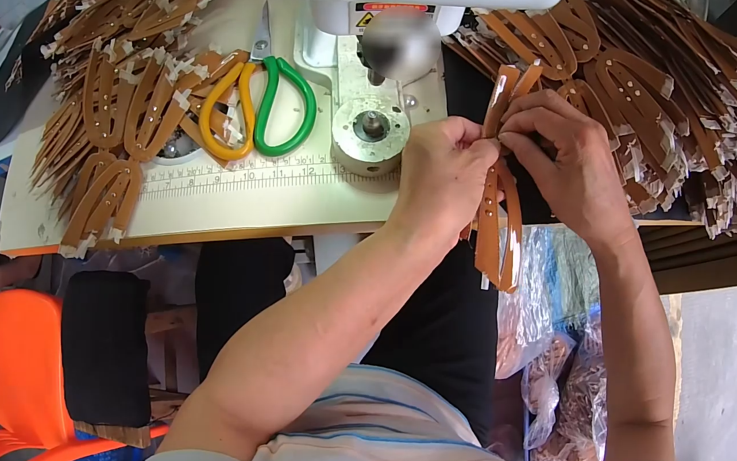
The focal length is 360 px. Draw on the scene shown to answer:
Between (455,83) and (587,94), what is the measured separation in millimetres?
124

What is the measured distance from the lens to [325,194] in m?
0.285

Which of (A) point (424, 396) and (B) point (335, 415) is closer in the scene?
(B) point (335, 415)

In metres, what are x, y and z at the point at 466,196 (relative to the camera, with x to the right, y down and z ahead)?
(0.061, -0.022, 0.215)

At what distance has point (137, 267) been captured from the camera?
1.006m

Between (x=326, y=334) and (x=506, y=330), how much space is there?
69.1 centimetres

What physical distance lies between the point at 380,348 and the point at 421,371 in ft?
0.328

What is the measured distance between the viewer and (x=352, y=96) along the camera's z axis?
0.274 m

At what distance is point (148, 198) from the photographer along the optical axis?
276 millimetres

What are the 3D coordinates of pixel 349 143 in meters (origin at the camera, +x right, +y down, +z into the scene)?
(-0.014, -0.066, 0.262)

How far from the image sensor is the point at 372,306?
0.223 meters

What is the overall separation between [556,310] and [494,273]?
0.707 m

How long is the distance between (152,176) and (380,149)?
210 millimetres

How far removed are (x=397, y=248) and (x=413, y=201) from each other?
0.031 m

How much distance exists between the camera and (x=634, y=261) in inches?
7.87

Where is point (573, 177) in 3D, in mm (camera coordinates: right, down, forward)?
(135, -37, 204)

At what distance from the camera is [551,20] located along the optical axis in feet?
0.810

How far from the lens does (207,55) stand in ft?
0.987

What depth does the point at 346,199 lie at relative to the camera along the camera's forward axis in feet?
0.938
